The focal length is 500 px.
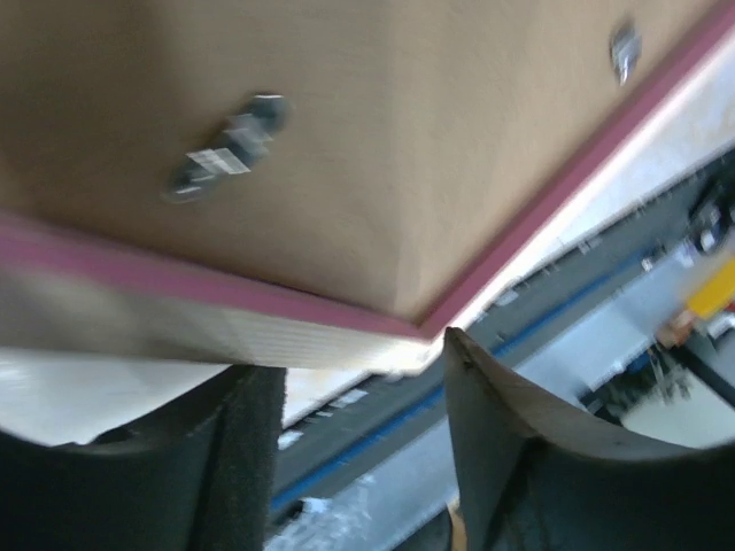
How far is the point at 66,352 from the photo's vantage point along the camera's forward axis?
0.100 meters

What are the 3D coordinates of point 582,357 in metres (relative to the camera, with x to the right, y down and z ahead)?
(0.223, 0.085, 0.513)

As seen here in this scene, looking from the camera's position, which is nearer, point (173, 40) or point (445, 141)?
point (173, 40)

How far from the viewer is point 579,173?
0.592ft

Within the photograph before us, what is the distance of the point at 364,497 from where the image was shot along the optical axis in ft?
1.110

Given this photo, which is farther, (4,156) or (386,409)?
(386,409)

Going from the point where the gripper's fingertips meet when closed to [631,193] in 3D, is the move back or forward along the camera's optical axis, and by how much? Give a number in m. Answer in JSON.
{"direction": "forward", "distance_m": 0.100}

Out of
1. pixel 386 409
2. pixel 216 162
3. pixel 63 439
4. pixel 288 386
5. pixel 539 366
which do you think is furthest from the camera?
pixel 539 366

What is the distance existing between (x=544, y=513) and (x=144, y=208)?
7.9cm

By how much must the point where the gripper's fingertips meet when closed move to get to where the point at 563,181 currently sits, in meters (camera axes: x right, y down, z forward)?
(0.072, -0.053, 0.031)

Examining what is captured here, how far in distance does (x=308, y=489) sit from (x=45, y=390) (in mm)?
186

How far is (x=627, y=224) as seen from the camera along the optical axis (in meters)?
0.284

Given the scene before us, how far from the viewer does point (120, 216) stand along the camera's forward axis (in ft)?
0.282

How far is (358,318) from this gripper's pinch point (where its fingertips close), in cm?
1.3

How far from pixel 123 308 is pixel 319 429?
14.1 centimetres

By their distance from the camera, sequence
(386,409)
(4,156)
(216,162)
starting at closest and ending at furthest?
(4,156), (216,162), (386,409)

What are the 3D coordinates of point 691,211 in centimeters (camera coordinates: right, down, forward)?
(23.1, -4.5, 35.1)

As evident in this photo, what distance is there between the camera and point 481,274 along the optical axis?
185 mm

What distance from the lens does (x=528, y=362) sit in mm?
376

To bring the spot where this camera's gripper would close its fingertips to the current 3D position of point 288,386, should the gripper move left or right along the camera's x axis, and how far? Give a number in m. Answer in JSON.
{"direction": "left", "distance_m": 0.027}

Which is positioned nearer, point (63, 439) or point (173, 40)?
point (173, 40)

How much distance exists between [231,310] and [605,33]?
0.125m

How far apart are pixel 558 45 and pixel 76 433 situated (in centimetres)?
15.9

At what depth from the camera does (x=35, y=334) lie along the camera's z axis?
9.1 cm

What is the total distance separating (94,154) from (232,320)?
51 mm

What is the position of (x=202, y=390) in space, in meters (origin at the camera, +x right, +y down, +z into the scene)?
(-0.032, 0.022, 0.096)

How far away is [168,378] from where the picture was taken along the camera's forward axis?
0.416ft
